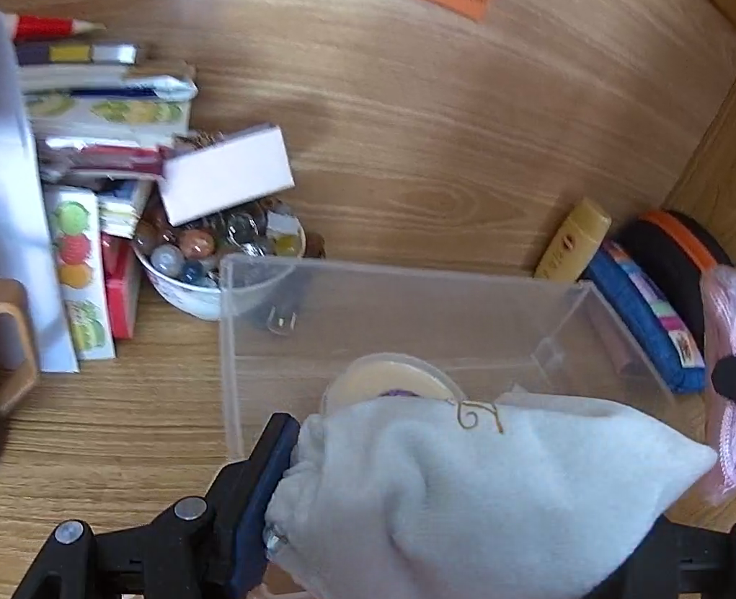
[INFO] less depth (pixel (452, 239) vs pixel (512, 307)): Pixel (512, 307)
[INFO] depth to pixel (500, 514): 0.065 metres
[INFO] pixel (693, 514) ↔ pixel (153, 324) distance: 0.424 metres
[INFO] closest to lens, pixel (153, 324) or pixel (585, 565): Pixel (585, 565)
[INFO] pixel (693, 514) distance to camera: 0.251 metres
